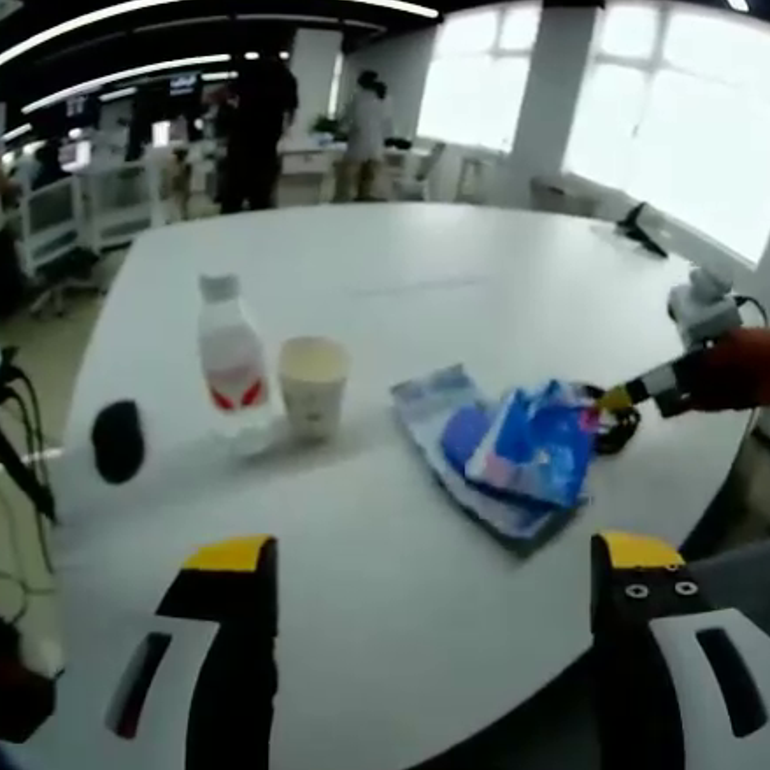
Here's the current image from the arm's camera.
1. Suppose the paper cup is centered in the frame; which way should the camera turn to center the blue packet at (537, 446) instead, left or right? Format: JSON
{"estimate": "right"}
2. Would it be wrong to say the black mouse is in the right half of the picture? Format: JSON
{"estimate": "yes"}
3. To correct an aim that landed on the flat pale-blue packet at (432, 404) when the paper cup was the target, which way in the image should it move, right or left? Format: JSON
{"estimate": "left"}
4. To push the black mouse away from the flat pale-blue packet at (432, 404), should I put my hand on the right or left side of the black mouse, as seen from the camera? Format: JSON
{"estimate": "right"}
